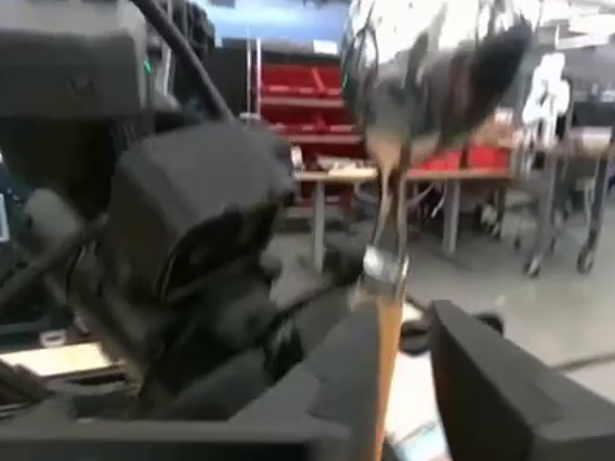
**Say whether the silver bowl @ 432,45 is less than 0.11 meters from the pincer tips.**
Yes

